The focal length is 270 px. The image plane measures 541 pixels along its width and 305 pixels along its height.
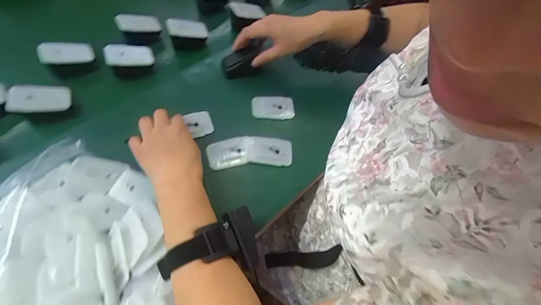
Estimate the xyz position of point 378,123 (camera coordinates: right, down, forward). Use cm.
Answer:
(10.4, -2.8, 25.5)

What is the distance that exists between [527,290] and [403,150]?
0.119m

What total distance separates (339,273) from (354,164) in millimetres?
197

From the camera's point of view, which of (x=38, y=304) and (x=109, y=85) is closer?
(x=38, y=304)

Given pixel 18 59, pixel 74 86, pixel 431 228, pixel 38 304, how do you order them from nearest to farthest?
1. pixel 431 228
2. pixel 38 304
3. pixel 74 86
4. pixel 18 59

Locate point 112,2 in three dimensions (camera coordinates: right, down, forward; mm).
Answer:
(-437, -413, 732)

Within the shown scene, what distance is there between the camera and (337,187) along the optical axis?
0.232 metres

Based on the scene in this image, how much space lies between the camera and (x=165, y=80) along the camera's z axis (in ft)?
1.489

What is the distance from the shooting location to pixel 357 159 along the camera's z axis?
0.250 m

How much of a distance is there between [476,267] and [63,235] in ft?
1.233

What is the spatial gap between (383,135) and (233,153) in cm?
22.5

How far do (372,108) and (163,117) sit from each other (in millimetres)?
258

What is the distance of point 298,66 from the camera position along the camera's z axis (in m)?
0.497

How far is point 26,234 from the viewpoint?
0.940 ft

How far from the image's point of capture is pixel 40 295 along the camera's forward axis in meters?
0.256

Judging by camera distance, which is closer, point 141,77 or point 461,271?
point 461,271

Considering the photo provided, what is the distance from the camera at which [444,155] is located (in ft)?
0.549

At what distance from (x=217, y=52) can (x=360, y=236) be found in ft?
1.403

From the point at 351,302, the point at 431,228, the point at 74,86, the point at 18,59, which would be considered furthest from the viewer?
the point at 18,59

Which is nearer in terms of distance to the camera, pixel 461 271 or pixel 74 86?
pixel 461 271

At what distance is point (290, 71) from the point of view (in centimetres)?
49.3

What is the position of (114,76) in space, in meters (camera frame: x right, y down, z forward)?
(-0.246, -0.120, 0.418)

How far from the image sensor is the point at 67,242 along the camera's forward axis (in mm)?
298
